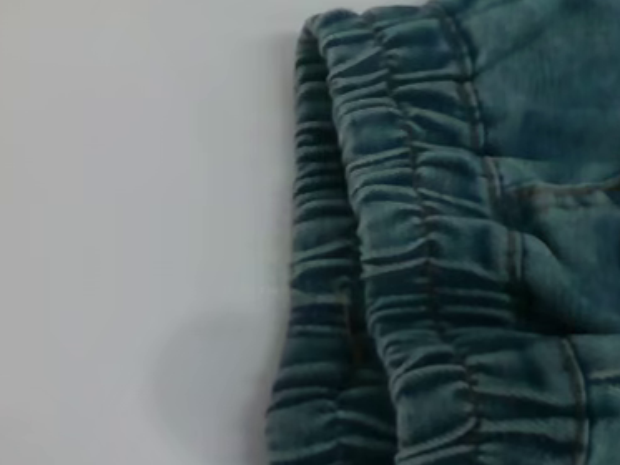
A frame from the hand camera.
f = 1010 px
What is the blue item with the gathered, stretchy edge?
It looks like a denim garment with an elastic waistband, such as jeans or shorts.
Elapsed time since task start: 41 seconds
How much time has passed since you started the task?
41 seconds
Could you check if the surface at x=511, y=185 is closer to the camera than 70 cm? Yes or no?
yes
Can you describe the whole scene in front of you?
A piece of blue clothing with a gathered edge and visible stitching lies on the right side of the view. The left side is a plain, pale surface with a faint shadow on it. The picture is slightly blurry.
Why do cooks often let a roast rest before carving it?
Resting lets the juices settle back through the meat, so less runs out when it is cut.
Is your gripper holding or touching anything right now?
No gripper fingers are visible in the view, and nothing can be seen being held.
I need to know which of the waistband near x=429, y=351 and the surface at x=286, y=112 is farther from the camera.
surface at x=286, y=112
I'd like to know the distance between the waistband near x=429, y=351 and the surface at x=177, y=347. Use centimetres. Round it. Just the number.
7
